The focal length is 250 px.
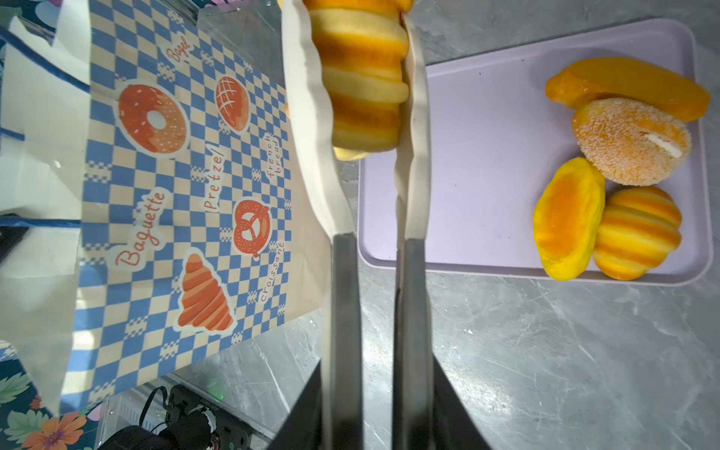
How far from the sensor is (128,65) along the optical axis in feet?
0.569

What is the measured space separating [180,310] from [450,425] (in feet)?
0.704

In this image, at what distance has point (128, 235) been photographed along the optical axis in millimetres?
163

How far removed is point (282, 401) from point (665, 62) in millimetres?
659

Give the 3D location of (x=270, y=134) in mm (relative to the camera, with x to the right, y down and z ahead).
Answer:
(-123, -91, 293)

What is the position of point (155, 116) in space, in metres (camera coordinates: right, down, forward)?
(-0.162, -0.069, 0.184)

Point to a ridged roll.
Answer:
(363, 89)

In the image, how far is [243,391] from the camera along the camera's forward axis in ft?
1.439

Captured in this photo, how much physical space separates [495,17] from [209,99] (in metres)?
0.370

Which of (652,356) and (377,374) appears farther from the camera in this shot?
(377,374)

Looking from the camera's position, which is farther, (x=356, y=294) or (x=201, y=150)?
(x=201, y=150)

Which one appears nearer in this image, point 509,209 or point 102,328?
point 102,328

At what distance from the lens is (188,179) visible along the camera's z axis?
0.659 ft

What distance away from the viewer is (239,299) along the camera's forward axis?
239 mm

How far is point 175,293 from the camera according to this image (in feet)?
0.612

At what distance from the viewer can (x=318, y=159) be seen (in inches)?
3.01

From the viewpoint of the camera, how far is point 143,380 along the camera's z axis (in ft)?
0.575

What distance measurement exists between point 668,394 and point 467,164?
30.7 centimetres
